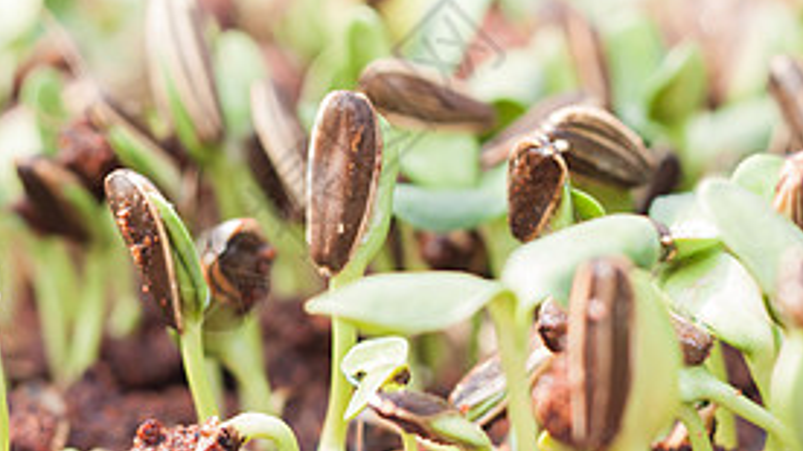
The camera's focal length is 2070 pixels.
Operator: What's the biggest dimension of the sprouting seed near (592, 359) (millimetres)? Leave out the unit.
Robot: 13
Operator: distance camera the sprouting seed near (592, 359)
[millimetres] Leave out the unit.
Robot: 137
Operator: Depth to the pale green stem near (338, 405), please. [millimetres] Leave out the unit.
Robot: 173
